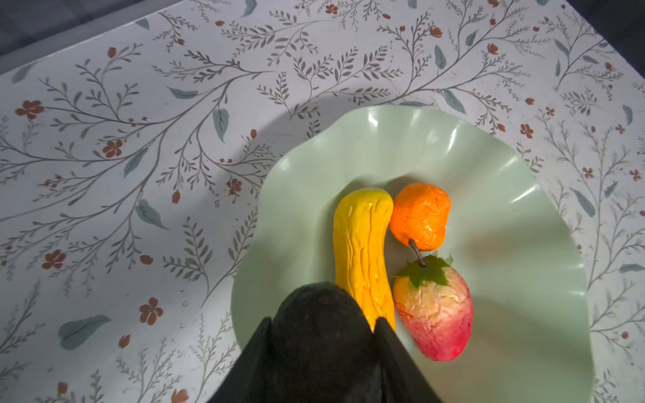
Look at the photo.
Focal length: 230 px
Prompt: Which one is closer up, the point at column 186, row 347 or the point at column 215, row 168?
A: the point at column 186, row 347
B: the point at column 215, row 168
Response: A

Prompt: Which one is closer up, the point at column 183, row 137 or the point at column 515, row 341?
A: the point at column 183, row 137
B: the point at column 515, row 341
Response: B

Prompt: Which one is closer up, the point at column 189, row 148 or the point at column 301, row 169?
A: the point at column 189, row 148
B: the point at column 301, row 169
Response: B

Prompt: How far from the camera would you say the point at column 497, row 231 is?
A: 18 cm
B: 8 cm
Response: A

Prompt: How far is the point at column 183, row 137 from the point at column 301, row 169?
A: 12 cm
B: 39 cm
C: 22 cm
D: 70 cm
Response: A

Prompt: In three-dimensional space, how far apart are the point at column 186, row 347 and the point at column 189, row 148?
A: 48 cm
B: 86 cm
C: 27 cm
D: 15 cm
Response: D

